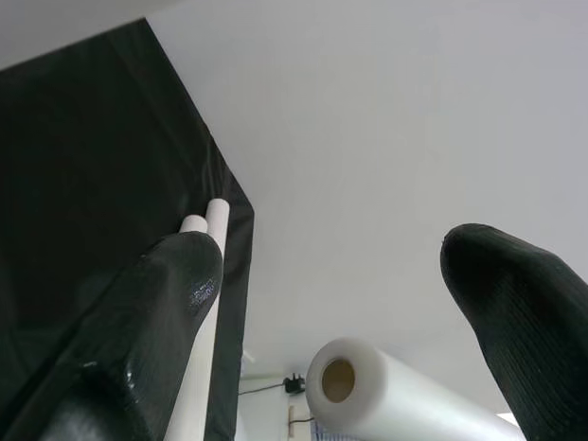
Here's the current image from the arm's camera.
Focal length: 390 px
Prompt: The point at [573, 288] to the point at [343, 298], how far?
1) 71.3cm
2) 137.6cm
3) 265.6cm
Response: 1

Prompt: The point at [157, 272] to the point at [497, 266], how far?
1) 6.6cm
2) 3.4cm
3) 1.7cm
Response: 1

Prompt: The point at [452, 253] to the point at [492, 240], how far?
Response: 1.2cm

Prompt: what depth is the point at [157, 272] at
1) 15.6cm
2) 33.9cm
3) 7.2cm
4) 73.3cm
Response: 3

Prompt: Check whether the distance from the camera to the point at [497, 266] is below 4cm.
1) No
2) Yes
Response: 1

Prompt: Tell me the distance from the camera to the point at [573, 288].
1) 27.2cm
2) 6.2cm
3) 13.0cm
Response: 2

